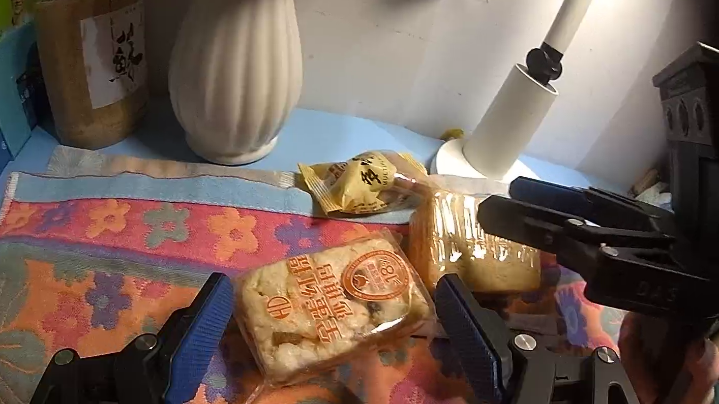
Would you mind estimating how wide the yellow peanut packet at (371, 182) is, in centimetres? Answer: Approx. 3.7 centimetres.
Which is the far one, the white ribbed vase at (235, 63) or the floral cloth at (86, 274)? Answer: The white ribbed vase.
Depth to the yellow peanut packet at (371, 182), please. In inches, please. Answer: Approx. 7.3 inches.
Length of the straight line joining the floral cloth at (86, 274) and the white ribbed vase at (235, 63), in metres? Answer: Approx. 0.139 metres.
